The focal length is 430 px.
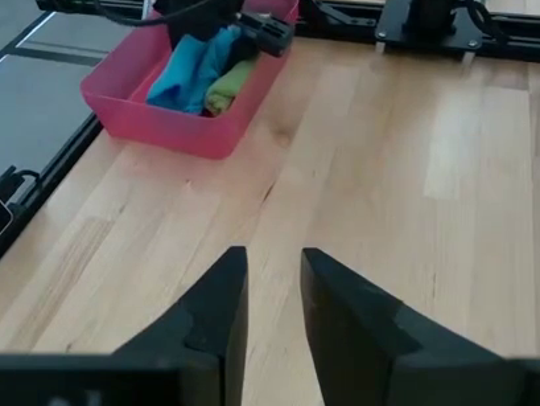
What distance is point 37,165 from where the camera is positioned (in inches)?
18.75

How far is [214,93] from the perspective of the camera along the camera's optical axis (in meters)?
0.468

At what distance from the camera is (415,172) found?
462mm

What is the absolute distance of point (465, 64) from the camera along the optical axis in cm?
57.2

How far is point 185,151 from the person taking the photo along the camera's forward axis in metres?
0.494

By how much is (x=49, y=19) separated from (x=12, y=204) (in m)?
2.777

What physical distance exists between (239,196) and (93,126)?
8.80 inches

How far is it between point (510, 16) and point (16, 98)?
226.0 centimetres

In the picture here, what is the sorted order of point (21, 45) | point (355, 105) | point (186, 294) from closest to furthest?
1. point (186, 294)
2. point (355, 105)
3. point (21, 45)

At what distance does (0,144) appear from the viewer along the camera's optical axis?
74.57 inches

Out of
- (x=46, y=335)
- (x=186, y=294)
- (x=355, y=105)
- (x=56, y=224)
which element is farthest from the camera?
(x=355, y=105)

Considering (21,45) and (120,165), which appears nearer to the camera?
(120,165)

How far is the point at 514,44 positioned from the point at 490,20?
43 mm

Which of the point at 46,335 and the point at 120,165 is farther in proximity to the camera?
the point at 120,165

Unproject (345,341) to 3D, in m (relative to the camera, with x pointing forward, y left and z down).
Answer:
(0.078, -0.013, 0.025)

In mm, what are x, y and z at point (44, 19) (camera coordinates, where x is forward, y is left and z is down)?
(2659, 1476, -1204)

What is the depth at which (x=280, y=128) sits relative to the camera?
1.683 feet

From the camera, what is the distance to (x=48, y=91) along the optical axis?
2.149 m

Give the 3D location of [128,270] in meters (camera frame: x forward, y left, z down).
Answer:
(0.396, 0.134, 0.064)

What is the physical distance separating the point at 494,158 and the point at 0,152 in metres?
2.036

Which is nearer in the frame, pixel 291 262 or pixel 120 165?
pixel 291 262

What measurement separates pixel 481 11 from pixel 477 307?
0.386m

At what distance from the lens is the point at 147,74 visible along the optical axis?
22.51 inches
